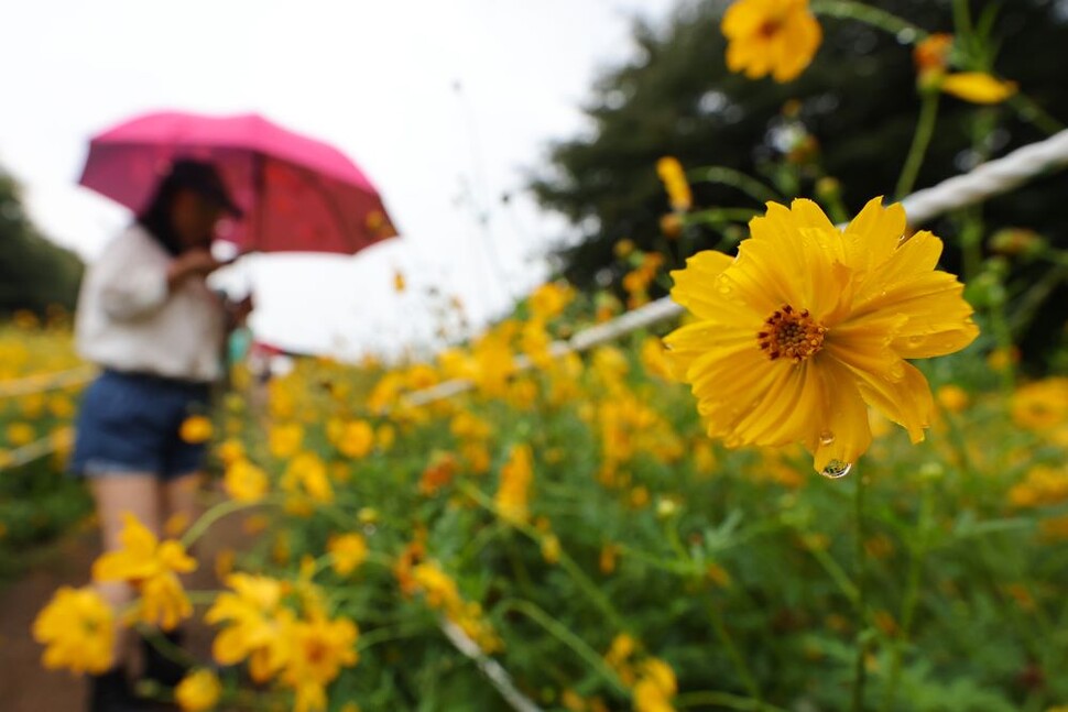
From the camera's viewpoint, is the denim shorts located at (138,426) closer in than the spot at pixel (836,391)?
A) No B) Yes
A
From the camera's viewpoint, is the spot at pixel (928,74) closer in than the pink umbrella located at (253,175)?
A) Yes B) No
A
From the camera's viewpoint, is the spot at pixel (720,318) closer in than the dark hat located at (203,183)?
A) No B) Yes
B
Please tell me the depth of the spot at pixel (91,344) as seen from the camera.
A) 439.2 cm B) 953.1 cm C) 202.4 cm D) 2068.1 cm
C
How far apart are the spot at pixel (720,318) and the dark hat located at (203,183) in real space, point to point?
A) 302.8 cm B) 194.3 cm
B
